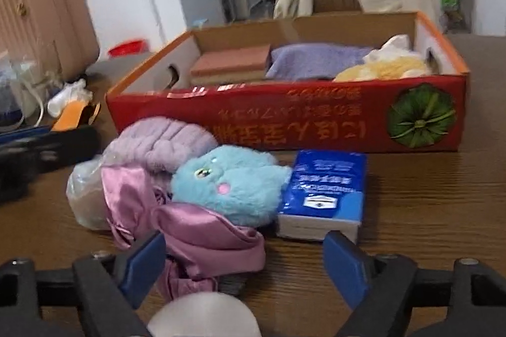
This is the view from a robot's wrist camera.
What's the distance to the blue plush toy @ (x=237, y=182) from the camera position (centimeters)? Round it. The blue plush toy @ (x=237, y=182) sits about 25 cm away.
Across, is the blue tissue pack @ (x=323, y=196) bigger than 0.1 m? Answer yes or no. No.
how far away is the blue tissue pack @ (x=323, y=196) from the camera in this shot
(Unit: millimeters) It's roughly 236 mm from the lens.
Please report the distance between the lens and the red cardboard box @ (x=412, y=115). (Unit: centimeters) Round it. Looks like 28 cm.
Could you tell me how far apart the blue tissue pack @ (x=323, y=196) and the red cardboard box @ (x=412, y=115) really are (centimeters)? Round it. Roughly 11 cm.
